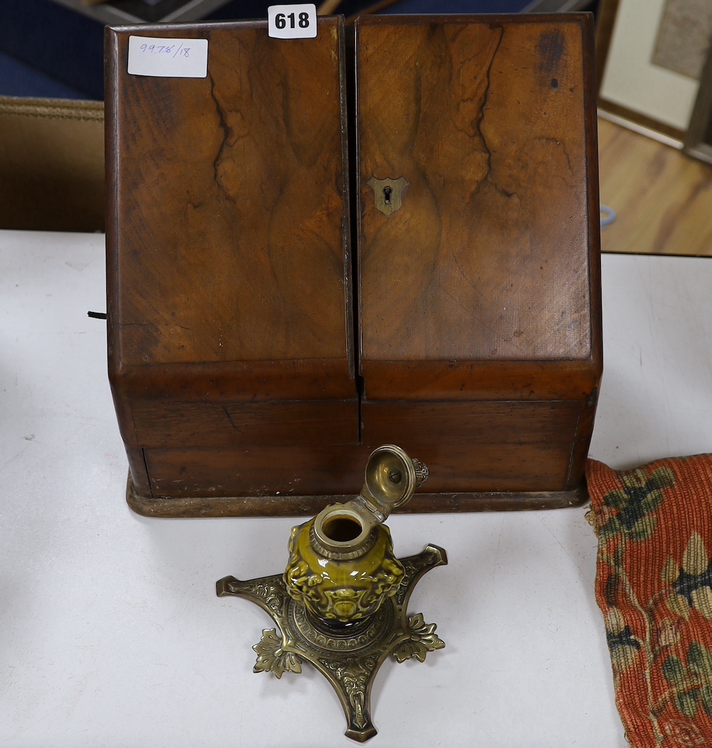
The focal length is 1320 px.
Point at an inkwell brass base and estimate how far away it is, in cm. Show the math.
Position in the image: (342, 642)
Opposite edges: (218, 595), (443, 642)
Apparent size = √((443 - 218)² + (642 - 595)²) = 230 px
Real size ≈ 17.2 cm
Distance = focal length · real size / apparent size = 1320 · 17.2 / 230 = 98.7 cm
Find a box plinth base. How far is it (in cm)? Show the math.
Position in the image: (321, 502)
Opposite edges: (130, 506), (586, 498)
Apparent size = √((586 - 130)² + (506 - 498)²) = 456 px
Real size ≈ 37.5 cm
Distance = focal length · real size / apparent size = 1320 · 37.5 / 456 = 108.6 cm
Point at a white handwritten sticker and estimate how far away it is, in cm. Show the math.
Position in the image: (167, 57)
Opposite edges: (128, 55), (207, 59)
Apparent size = √((207 - 128)² + (59 - 55)²) = 79 px
Real size ≈ 6.0 cm
Distance = focal length · real size / apparent size = 1320 · 6.0 / 79 = 100.3 cm
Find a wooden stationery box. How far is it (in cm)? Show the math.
Position in the image: (416, 276)
Opposite edges: (118, 414), (592, 112)
Apparent size = √((592 - 118)² + (414 - 112)²) = 562 px
Real size ≈ 42.9 cm
Distance = focal length · real size / apparent size = 1320 · 42.9 / 562 = 100.8 cm
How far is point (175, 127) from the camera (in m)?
1.009
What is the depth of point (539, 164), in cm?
100.2
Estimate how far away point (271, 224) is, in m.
1.004
